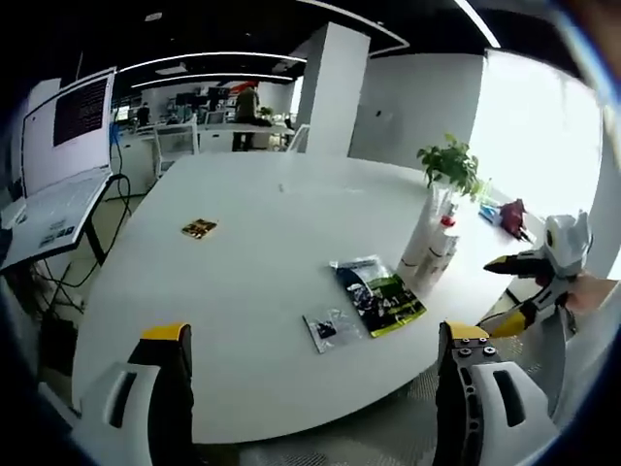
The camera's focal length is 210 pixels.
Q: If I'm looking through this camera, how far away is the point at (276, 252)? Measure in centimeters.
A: about 37cm
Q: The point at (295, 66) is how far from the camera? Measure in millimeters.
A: about 4528mm
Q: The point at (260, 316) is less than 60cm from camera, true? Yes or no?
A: yes
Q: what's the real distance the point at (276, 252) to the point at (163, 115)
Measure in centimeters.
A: about 532cm
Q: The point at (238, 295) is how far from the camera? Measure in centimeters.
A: about 28cm
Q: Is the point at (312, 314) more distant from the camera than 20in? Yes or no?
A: no
